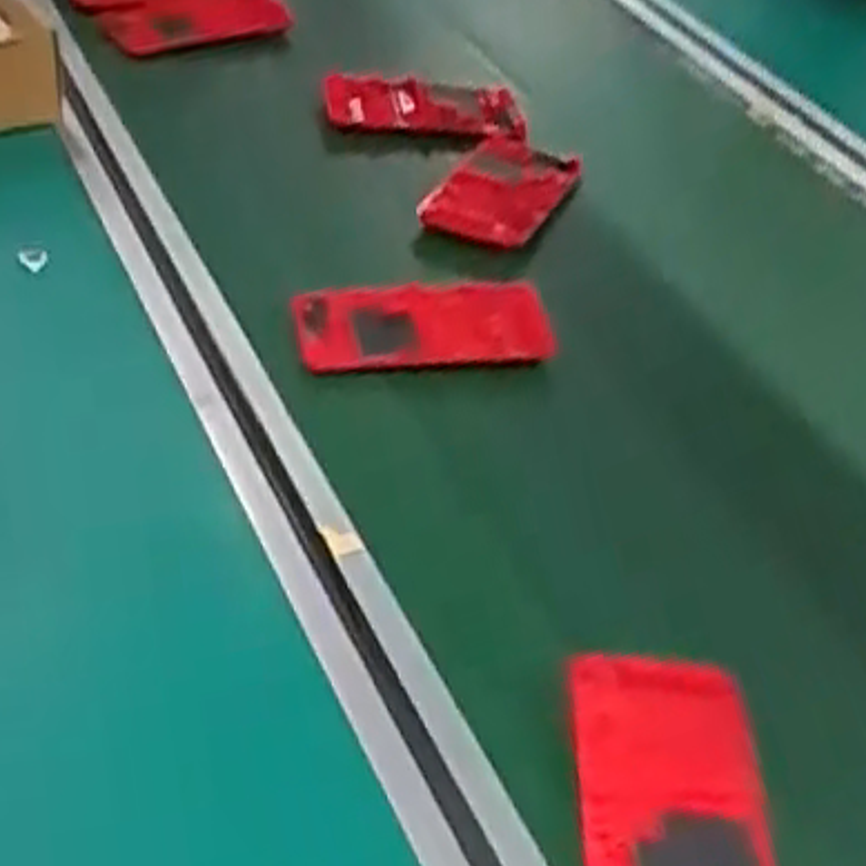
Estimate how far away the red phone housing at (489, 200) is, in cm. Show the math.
Endpoints: (419, 224), (580, 162)
Physical size ≈ 9.9 cm
Size in pixels = √((580 − 419)² + (224 − 162)²) = 173 px
Focal length ≈ 1360 px
Depth = focal length × physical size / size in pixels = 1360 × 9.9 / 173 = 77.8 cm
